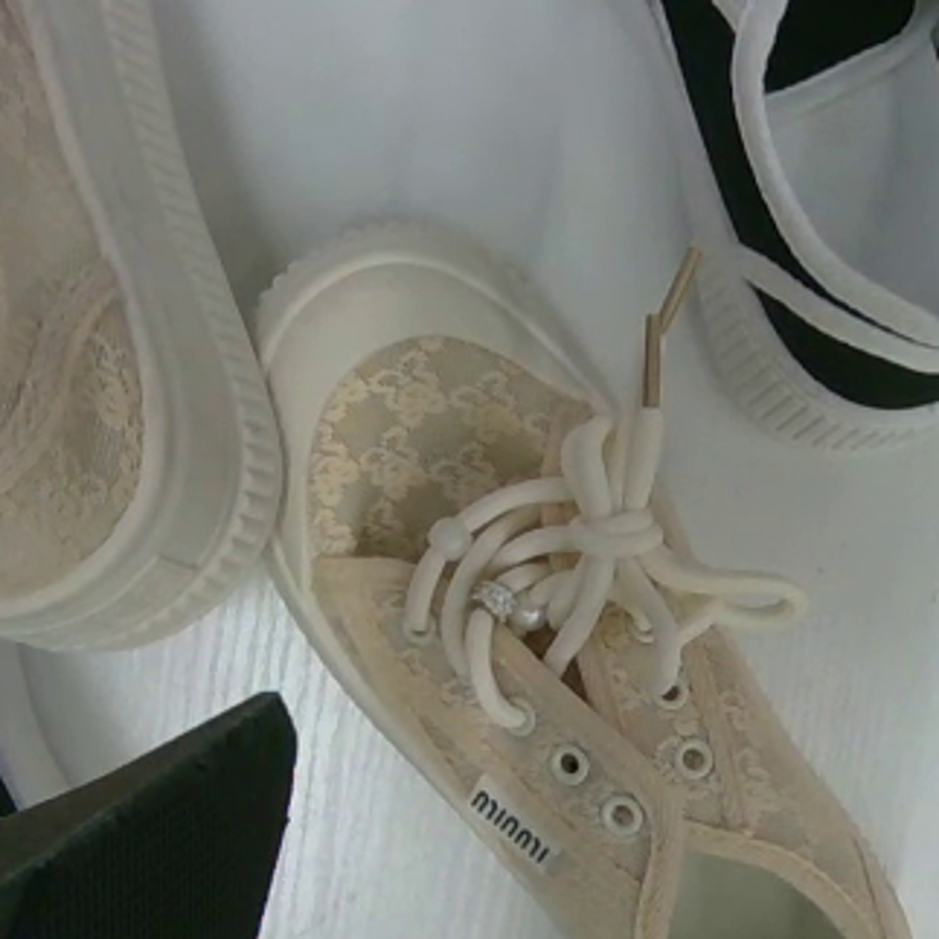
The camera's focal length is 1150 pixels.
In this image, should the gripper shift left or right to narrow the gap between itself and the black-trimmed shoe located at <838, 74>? right
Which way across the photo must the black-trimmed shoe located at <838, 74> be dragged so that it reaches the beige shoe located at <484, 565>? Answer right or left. left
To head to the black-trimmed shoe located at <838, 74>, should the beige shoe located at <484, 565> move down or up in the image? up
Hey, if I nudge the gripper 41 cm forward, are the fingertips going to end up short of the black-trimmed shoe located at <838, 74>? no
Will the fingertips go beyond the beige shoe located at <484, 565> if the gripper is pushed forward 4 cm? no
